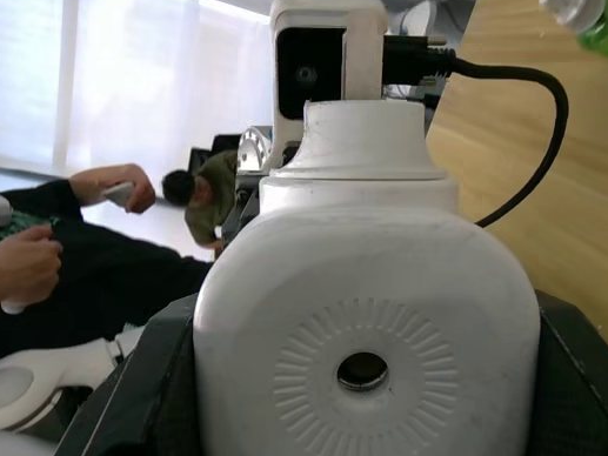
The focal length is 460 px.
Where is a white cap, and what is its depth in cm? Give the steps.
Position in the image: (578, 8)
Edges: (545, 9), (602, 11)
Size in pixels = sqrt((602 - 545)^2 + (11 - 9)^2) = 57 px
Physical size ≈ 3.9 cm
Distance from the camera = focal length * physical size / size in pixels = 460 * 3.9 / 57 = 31.5 cm
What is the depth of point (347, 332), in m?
0.07
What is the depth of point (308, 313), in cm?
7.1
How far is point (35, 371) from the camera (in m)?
0.35
